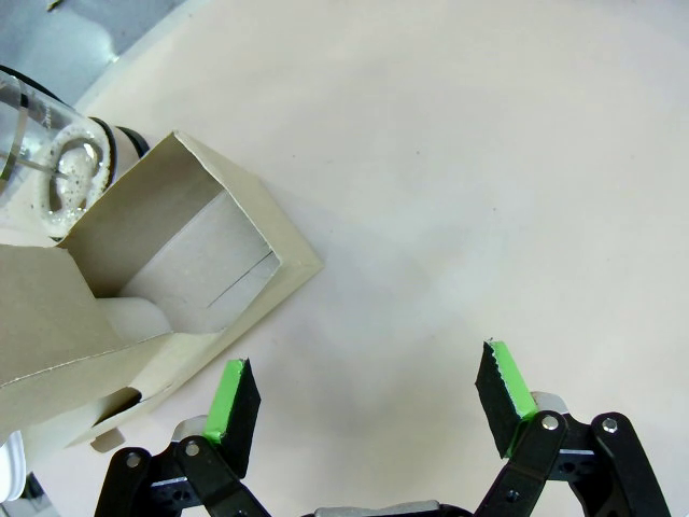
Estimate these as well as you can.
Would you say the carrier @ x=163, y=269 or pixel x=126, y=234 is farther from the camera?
the carrier @ x=163, y=269
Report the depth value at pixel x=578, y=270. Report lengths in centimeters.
about 21.8 cm
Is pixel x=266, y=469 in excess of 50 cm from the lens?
no
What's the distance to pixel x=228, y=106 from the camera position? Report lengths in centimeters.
about 25.9 cm
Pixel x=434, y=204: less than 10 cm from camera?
no
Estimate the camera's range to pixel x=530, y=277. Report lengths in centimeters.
about 22.3 cm
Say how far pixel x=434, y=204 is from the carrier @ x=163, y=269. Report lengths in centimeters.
about 19.0 cm
